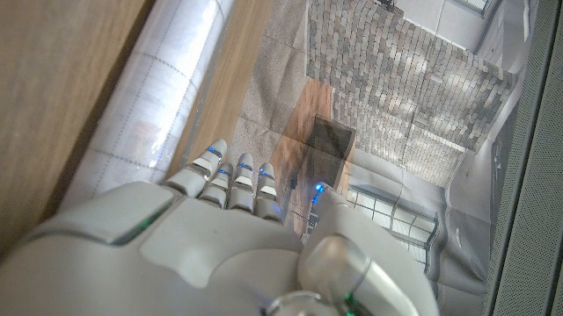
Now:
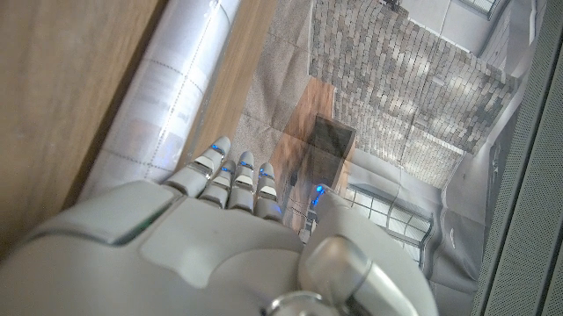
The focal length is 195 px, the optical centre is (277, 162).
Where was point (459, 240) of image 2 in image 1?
[465, 239]
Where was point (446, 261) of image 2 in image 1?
[453, 262]
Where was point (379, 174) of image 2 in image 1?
[381, 174]
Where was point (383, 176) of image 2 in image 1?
[385, 177]
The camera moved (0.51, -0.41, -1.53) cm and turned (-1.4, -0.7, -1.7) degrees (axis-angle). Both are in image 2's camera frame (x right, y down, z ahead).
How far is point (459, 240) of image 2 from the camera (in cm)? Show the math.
In image 1: (465, 239)
Lens distortion: small, but non-square pixels can throw off triangulation
Depth ≈ 59.4 cm
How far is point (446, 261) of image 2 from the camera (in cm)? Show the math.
In image 1: (453, 262)
Lens distortion: small, but non-square pixels can throw off triangulation
Depth ≈ 58.9 cm
